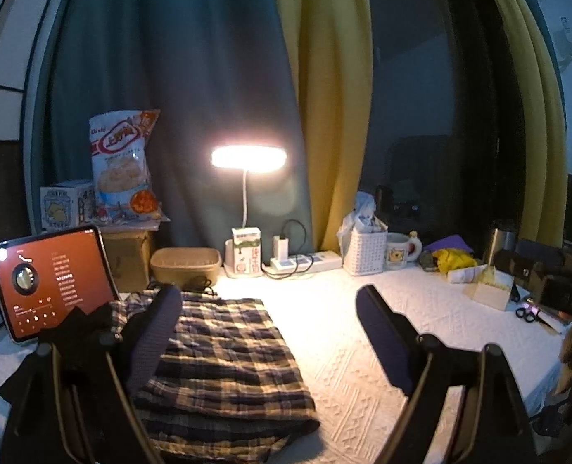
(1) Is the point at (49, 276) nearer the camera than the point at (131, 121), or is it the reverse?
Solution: The point at (49, 276).
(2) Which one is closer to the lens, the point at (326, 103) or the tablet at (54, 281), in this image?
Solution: The tablet at (54, 281).
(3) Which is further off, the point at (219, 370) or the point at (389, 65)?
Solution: The point at (389, 65).
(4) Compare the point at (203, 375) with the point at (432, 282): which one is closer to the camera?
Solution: The point at (203, 375).
